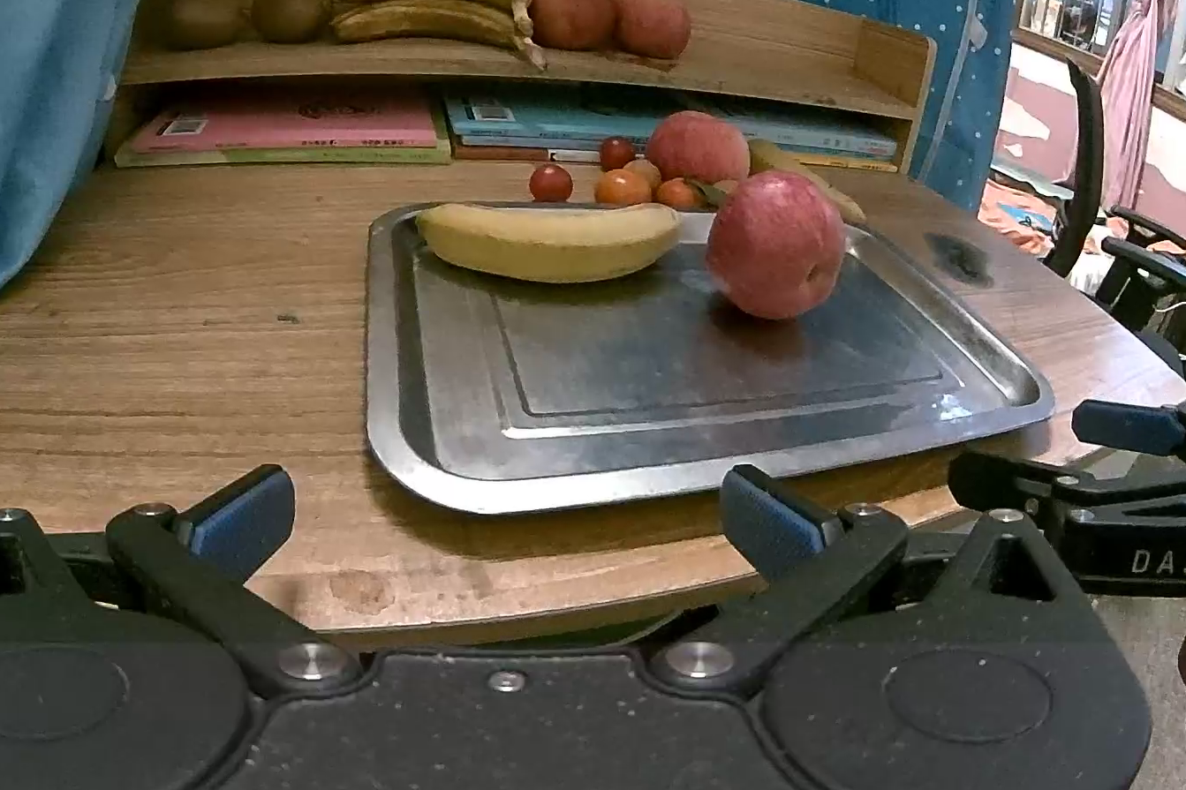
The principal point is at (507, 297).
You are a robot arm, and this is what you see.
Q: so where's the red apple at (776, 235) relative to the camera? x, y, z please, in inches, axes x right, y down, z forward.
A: [4.4, -1.2, 10.0]
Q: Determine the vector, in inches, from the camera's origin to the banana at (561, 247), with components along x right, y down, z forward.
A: [0.9, -1.1, 11.1]
